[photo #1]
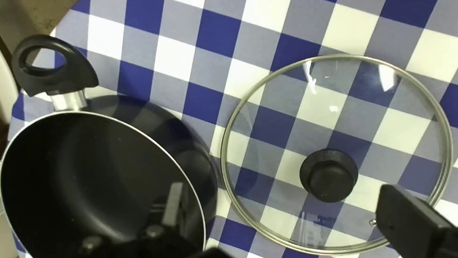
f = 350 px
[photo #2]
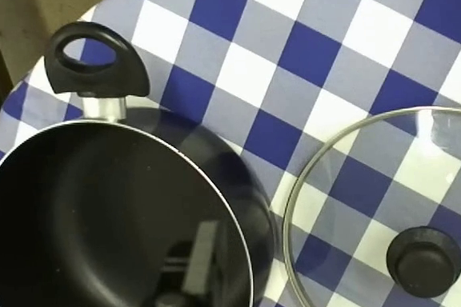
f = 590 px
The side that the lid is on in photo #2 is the right.
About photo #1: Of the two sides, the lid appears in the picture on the right.
